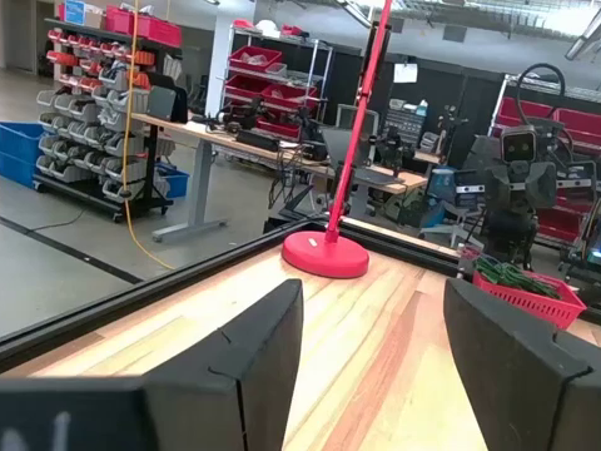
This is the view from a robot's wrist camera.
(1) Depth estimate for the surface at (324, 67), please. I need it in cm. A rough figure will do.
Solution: ~514 cm
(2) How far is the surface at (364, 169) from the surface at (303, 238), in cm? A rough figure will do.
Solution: ~157 cm
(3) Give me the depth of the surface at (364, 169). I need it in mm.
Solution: ~2198 mm
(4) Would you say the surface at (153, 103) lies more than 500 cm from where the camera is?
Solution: No
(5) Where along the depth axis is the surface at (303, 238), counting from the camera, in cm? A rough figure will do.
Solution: ~70 cm
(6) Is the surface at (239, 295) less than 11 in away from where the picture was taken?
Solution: No
